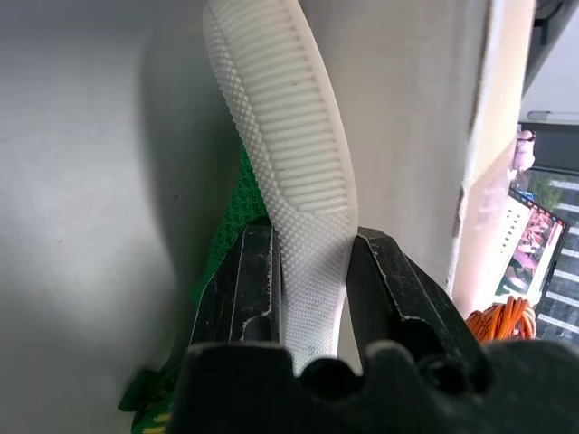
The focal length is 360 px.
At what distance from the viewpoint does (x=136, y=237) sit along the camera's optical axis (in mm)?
94

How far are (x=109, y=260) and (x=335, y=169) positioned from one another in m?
0.06

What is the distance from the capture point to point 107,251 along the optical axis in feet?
0.29

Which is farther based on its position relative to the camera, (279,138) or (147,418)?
(147,418)

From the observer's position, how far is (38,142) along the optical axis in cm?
7.0

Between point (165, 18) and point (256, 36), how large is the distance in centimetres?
2.3

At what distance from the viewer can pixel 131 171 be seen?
0.287 ft

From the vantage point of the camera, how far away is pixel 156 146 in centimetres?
8.8

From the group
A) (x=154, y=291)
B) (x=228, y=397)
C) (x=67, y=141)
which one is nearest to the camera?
(x=228, y=397)

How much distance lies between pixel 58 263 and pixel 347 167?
6.9 cm

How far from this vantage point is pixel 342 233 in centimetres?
8.3

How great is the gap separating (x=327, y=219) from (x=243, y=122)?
1.11 inches

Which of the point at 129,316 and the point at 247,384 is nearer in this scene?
the point at 247,384

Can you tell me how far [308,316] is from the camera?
0.314 feet

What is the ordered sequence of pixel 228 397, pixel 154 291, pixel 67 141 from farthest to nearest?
pixel 154 291 → pixel 67 141 → pixel 228 397

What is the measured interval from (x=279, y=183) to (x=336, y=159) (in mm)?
13

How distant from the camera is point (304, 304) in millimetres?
93

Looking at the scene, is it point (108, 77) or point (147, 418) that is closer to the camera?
point (108, 77)

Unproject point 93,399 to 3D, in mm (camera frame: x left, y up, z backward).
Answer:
(53, -50, -97)

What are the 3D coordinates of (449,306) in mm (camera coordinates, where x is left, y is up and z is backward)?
(-31, -17, -66)

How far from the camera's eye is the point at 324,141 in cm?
7.5

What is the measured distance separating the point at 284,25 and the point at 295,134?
2.1 cm

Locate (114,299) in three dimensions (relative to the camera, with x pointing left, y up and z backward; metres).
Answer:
(0.045, -0.022, -0.094)
